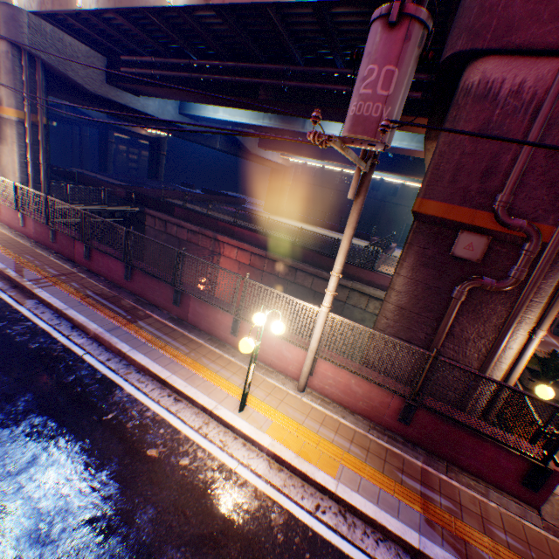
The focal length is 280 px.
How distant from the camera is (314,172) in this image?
50.2 meters

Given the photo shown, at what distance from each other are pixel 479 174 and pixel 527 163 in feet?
2.57

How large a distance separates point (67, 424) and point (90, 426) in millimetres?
389

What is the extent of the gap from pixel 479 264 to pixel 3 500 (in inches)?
365

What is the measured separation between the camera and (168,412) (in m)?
5.79

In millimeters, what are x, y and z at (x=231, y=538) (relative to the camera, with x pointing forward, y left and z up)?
(4047, 702, -3750)

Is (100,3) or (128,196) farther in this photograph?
(128,196)

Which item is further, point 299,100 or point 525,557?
point 299,100

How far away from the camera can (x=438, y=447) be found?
595 cm

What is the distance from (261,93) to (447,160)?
9.20m

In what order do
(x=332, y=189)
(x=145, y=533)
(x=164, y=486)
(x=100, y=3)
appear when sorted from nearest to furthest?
(x=145, y=533) < (x=164, y=486) < (x=100, y=3) < (x=332, y=189)

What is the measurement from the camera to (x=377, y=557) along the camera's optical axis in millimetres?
4227

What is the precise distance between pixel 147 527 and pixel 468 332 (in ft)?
23.7

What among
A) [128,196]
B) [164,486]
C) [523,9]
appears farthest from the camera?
[128,196]

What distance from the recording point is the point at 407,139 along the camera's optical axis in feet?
47.8

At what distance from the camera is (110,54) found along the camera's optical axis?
1563 centimetres

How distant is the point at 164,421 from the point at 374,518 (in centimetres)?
411

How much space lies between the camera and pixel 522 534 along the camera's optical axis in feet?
15.9

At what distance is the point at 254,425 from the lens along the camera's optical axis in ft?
18.7

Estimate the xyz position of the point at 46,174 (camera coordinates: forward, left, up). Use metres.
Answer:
(15.42, 12.84, 5.81)

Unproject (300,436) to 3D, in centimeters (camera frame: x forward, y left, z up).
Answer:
(571, -42, -321)

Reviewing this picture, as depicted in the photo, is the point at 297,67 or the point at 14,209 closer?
the point at 297,67

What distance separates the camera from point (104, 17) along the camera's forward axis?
11977mm
